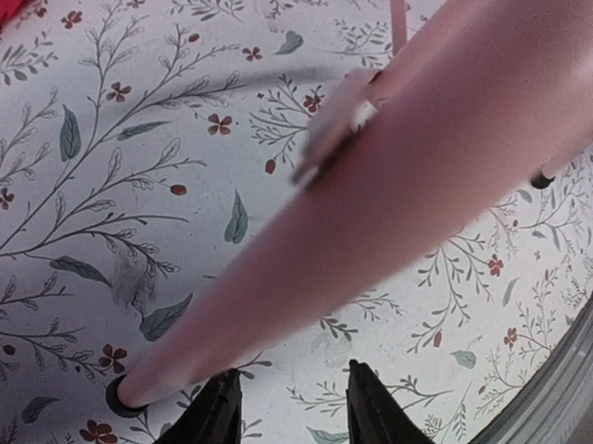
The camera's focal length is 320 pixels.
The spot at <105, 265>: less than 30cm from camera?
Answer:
yes
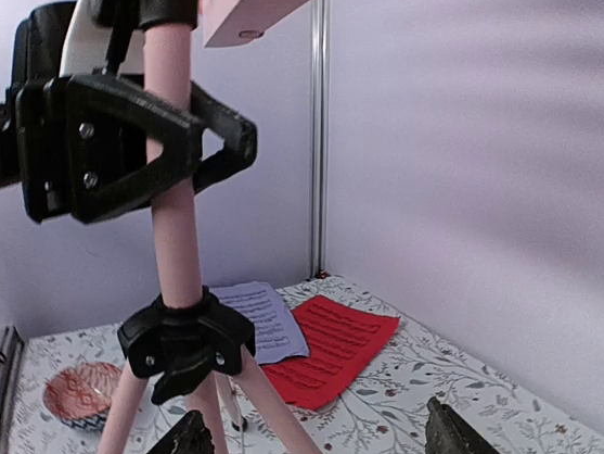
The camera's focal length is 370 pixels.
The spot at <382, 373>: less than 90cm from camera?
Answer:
yes
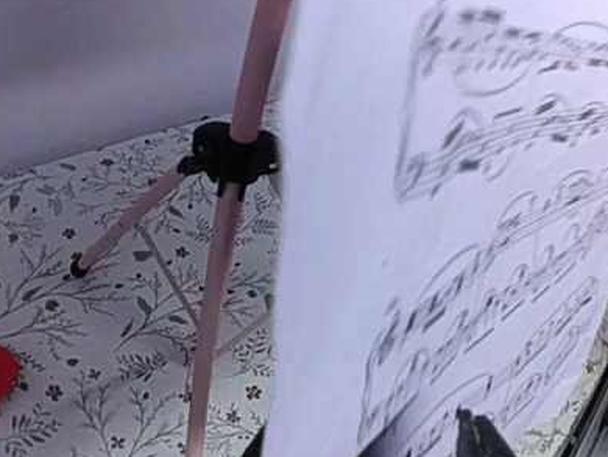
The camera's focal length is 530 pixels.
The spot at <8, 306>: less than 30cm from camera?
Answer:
no
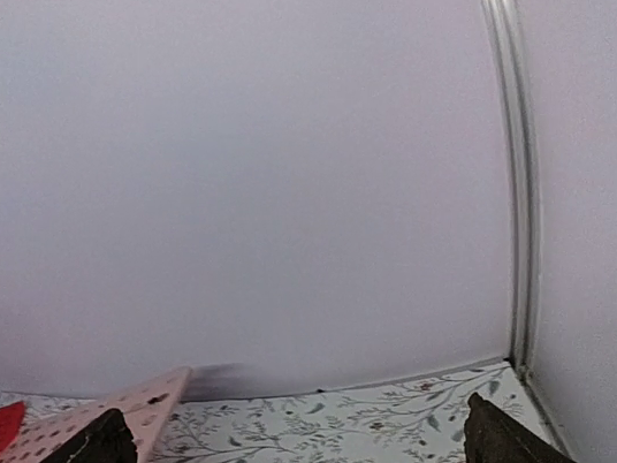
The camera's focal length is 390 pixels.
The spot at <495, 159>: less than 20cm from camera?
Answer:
no
